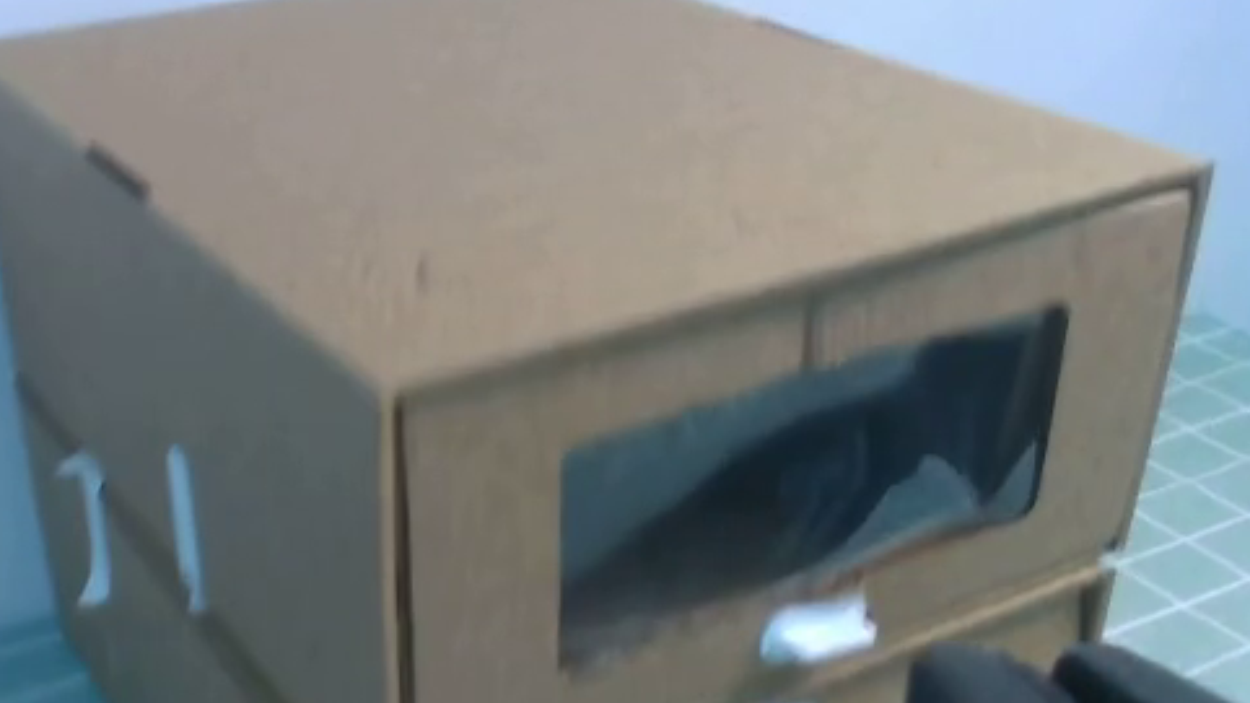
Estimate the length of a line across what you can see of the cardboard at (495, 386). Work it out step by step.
Actual size ≈ 36.0 cm
Edge pixels: (91, 450), (1182, 280)
Size in the image = √((1182 − 91)² + (450 − 280)²) = 1104 px
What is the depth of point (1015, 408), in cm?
46.0
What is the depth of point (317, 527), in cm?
39.2
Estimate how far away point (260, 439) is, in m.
0.412
